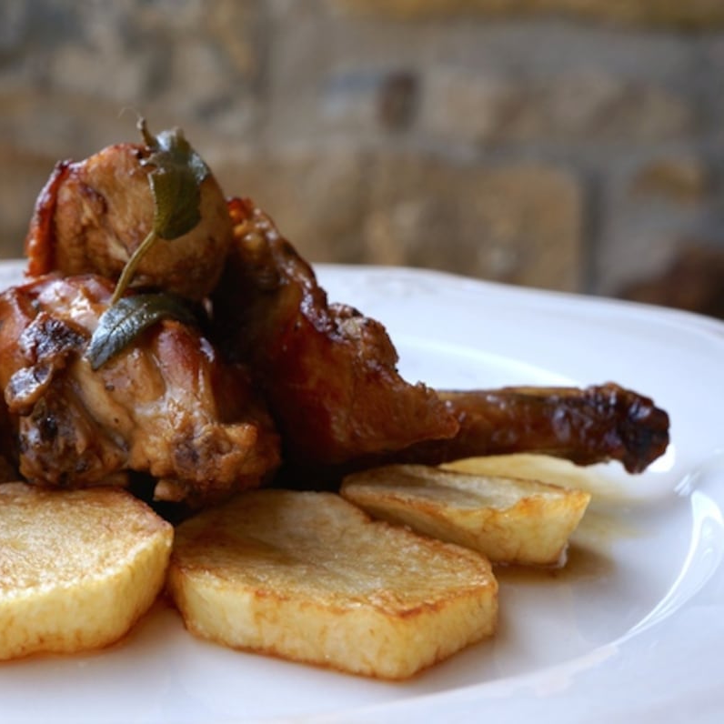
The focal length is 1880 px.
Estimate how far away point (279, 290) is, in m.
0.37
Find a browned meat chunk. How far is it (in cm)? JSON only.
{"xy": [125, 398], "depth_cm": 34.5}
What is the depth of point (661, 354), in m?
0.47
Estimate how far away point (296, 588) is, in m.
0.32
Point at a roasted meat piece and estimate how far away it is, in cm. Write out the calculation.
Pixel: (369, 393)
Edge pixels: (216, 315), (641, 468)
Size in pixels = sqrt((641 - 216)**2 + (468 - 315)**2) = 452 px
Actual size ~ 8.9 cm
Depth = focal length * actual size / size in pixels = 1880 * 8.9 / 452 = 37.0 cm
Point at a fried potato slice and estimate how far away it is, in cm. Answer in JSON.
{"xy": [8, 572], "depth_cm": 32.5}
